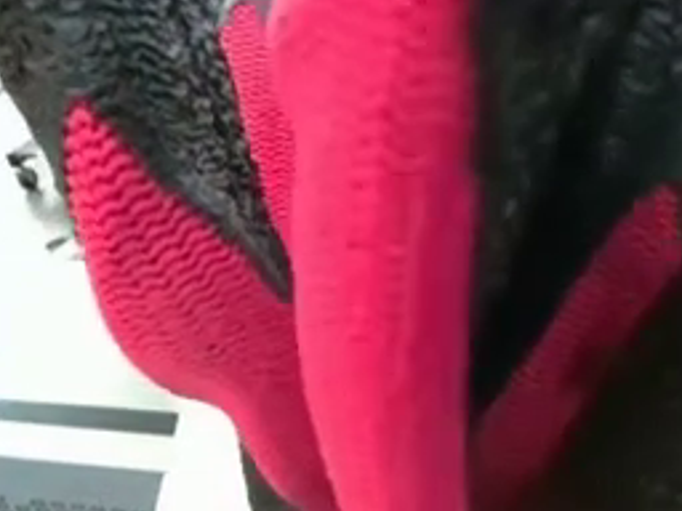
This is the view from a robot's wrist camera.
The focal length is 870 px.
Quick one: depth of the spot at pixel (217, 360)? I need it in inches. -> Roughly 3in.
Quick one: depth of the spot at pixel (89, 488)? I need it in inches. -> Roughly 68in.
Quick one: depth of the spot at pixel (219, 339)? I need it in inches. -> Roughly 3in.
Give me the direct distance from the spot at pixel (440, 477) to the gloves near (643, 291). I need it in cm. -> Best guess: 2cm.
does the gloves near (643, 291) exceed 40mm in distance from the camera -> yes
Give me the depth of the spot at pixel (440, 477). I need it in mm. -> I'd say 61mm.
